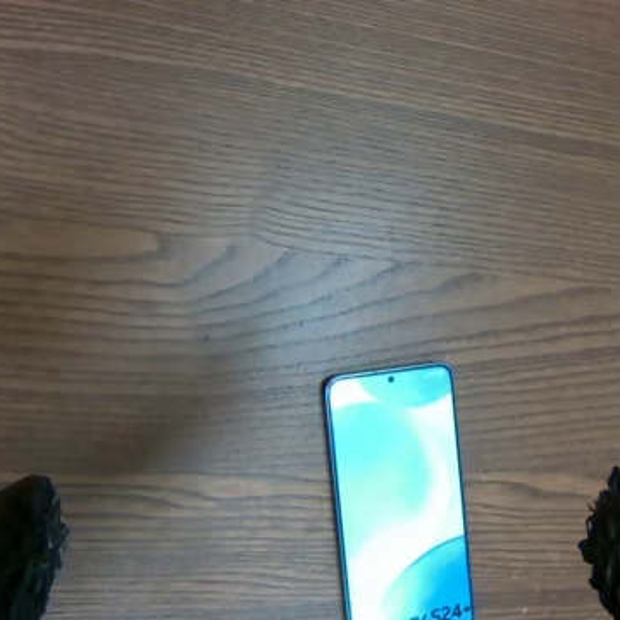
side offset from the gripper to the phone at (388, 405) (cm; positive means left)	-2.9
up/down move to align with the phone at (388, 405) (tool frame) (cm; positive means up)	-11.1
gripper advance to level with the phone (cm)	18.4
